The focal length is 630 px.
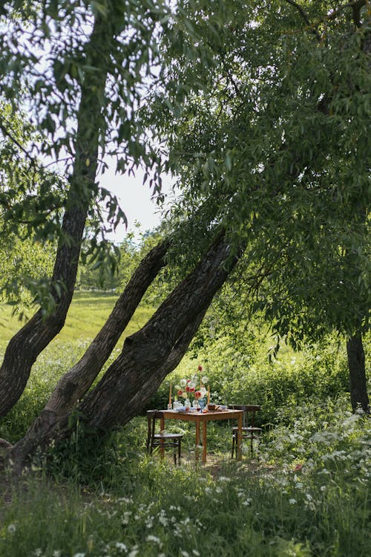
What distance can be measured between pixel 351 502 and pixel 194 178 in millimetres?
4584

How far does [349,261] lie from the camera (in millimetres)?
5648

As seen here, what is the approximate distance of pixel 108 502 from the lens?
238 inches

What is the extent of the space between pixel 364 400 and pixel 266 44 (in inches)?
239

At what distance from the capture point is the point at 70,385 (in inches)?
342

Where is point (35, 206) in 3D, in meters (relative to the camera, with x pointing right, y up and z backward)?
(-0.97, 0.46, -4.09)

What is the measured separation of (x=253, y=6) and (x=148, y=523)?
644 centimetres

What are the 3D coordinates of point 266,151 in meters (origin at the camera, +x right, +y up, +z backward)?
(0.73, 1.14, -5.72)

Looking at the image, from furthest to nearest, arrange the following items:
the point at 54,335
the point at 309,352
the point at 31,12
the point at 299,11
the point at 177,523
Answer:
the point at 309,352
the point at 54,335
the point at 299,11
the point at 177,523
the point at 31,12

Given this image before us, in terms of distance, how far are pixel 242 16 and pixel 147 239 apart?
546cm

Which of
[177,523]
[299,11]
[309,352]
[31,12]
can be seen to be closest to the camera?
[31,12]

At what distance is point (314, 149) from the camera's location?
5621 mm

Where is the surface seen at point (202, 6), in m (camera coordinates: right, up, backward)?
(0.12, 1.90, -4.44)

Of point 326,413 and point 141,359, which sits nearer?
point 141,359

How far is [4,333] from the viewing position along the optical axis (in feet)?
92.6

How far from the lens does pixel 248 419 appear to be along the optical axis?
12266 mm

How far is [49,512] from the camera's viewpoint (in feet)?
13.6

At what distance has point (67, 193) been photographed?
14.7ft

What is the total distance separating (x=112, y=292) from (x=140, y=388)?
149 ft

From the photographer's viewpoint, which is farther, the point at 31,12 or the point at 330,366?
the point at 330,366

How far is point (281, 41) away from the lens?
20.2 feet

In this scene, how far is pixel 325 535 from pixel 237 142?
4.14 m
